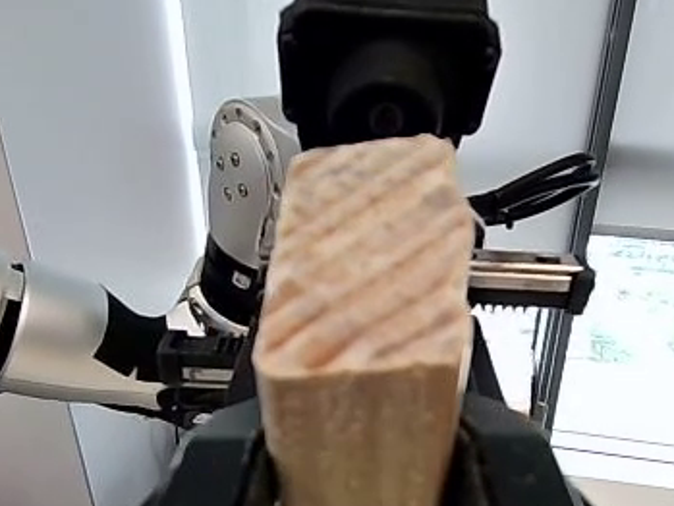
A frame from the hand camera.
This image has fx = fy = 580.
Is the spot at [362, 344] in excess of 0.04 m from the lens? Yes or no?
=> Yes.
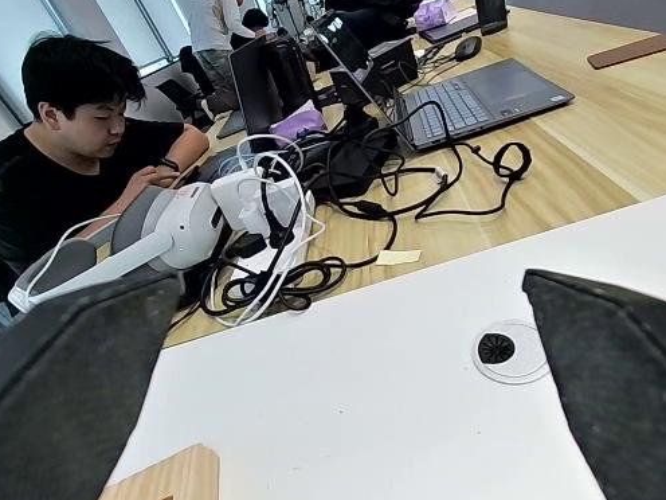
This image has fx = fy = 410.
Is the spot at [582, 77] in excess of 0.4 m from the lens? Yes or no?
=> Yes.
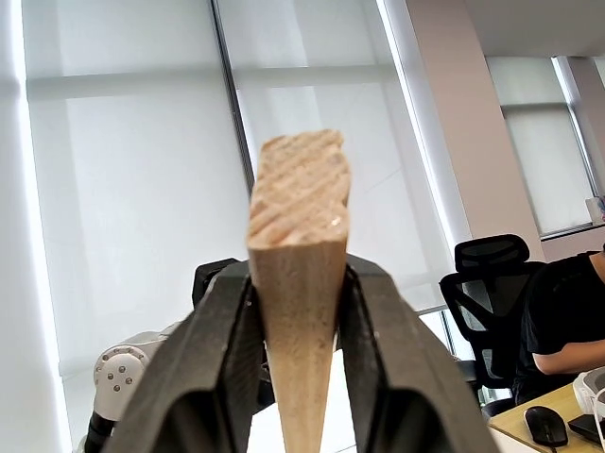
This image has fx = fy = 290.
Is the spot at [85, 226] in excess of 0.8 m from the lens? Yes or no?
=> Yes.
